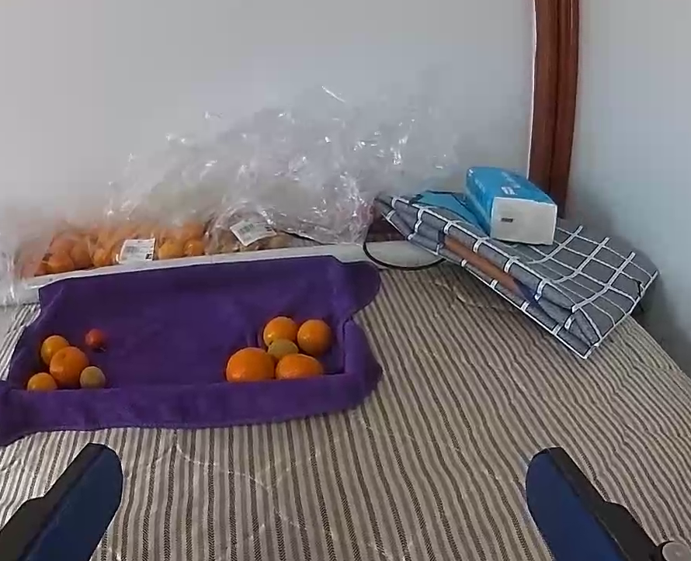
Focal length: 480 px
The depth of the spot at x=136, y=233 is 62.3 centimeters.
Comparing the spot at x=210, y=312 and the spot at x=628, y=404, the smaller distance from the camera belongs to the spot at x=628, y=404.
The spot at x=262, y=384 appears at a camera distance of 36.7 centimeters.
